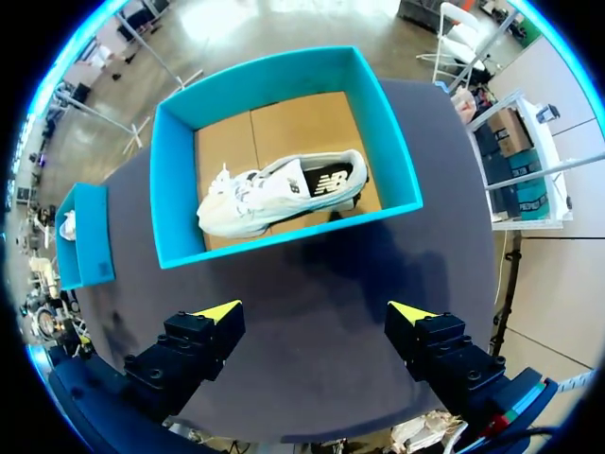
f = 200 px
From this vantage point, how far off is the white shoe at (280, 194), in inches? 10.0 inches.
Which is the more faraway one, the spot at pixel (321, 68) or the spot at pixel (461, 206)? The spot at pixel (461, 206).
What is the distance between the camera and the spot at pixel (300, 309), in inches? 14.3 inches.
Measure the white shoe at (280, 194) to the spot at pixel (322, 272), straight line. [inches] 6.9 inches.
